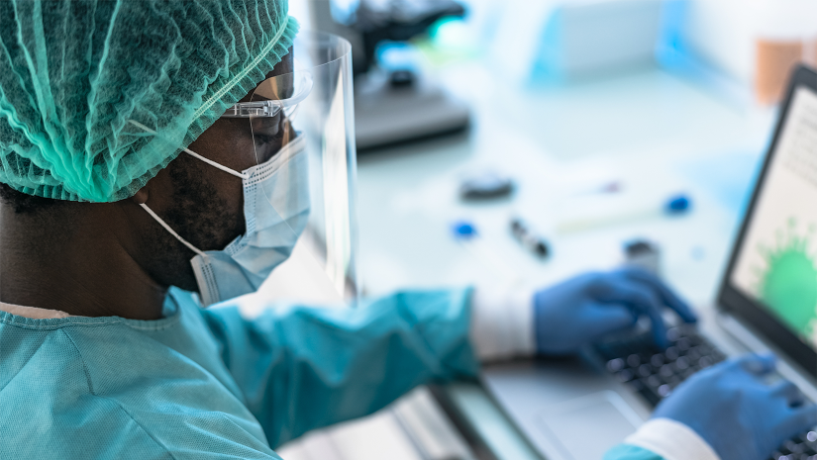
Of the blue nitrile glove at column 601, row 309 and the mask ear loop at column 194, row 153, which lies nearer to the camera?
Answer: The mask ear loop
Find the true width of the blue surgical mask. In centimetres, please.
Answer: Approx. 16.7 centimetres
